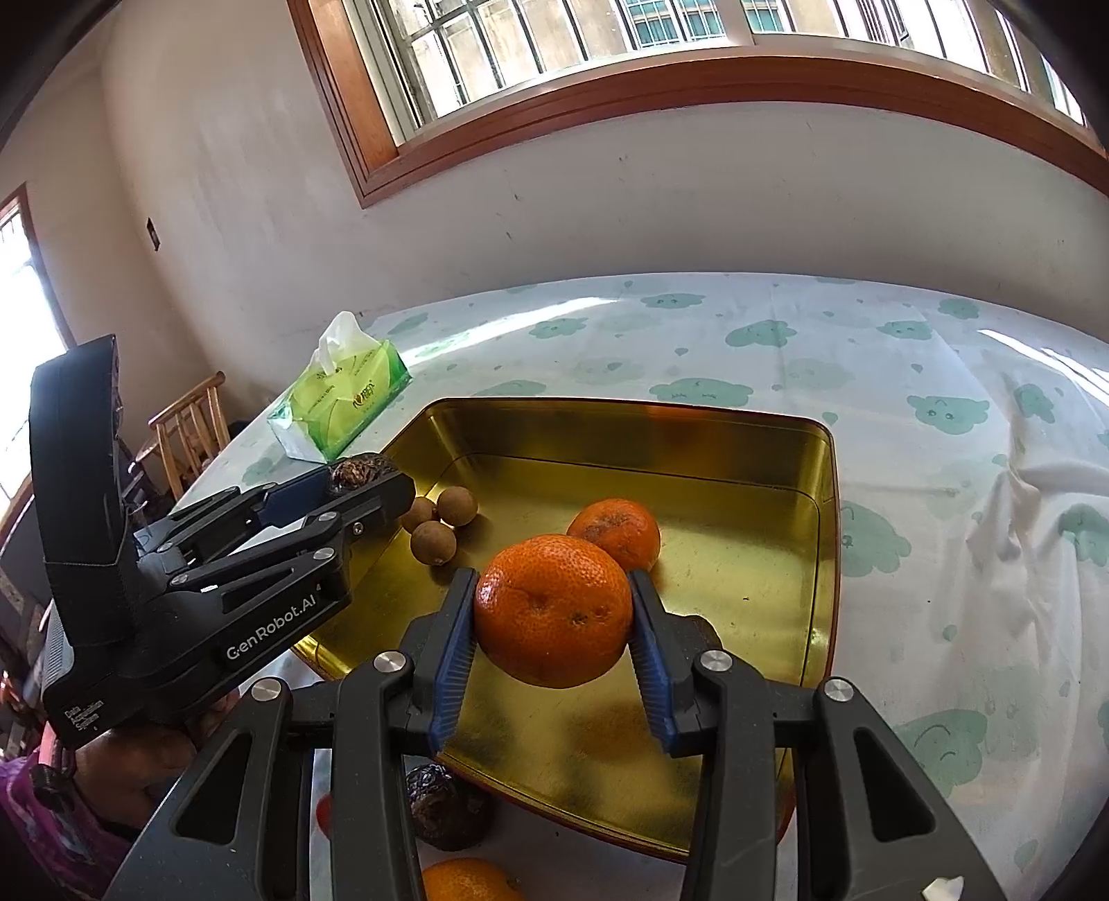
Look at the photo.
(1) Would choosing the dark wrinkled fruit located at 452,811 be an error if the request was for whichever of the dark wrinkled fruit located at 452,811 and the small orange fruit located at 622,527 is further right in the image?
Solution: Yes
(2) If a tool sweeps the dark wrinkled fruit located at 452,811 leftward in the camera image, does the dark wrinkled fruit located at 452,811 get closer to the small orange fruit located at 622,527?
Solution: No
(3) Sweeping upward from the bottom border of the picture, would the dark wrinkled fruit located at 452,811 be reached before the small orange fruit located at 622,527?
Solution: Yes
